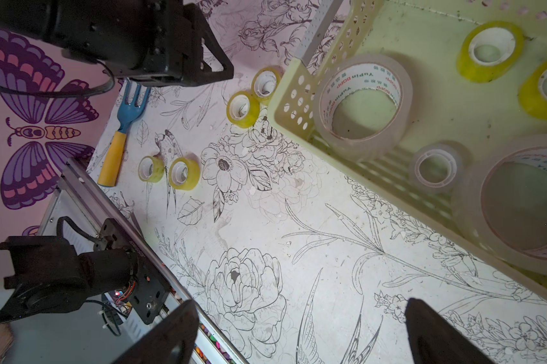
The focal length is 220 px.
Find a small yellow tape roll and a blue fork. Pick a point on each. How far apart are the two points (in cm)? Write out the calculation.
Small yellow tape roll: at (498, 36), depth ≈ 21.1 cm
Blue fork: at (130, 111), depth ≈ 41.8 cm
Gap across the image ≈ 52.1 cm
Depth gap = 41.8 - 21.1 = 20.7 cm
Straight-line distance = √(gap across the image² + depth gap²) = √(52.1² + 20.7²) = 56.1 cm
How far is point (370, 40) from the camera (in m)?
0.27
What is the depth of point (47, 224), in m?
0.50
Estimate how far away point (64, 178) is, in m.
0.50
